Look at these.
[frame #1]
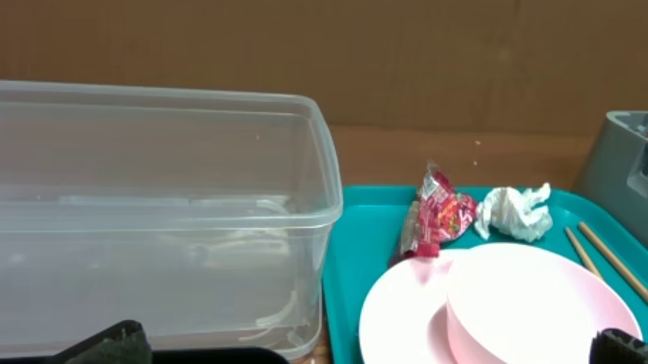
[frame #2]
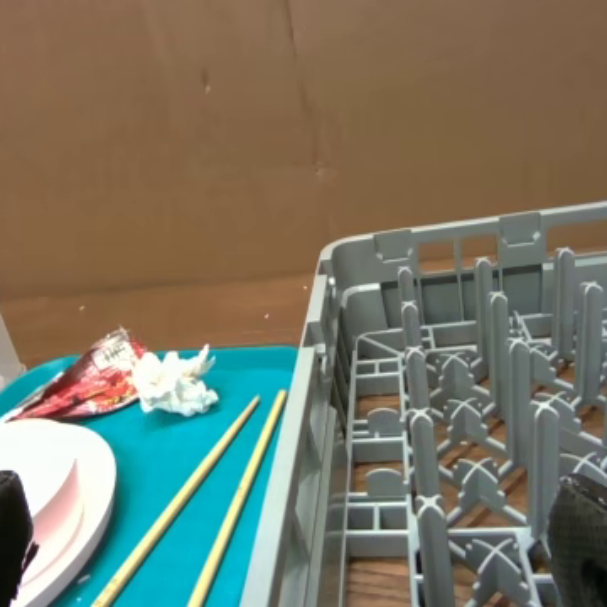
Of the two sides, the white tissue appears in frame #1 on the right.
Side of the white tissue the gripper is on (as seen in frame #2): right
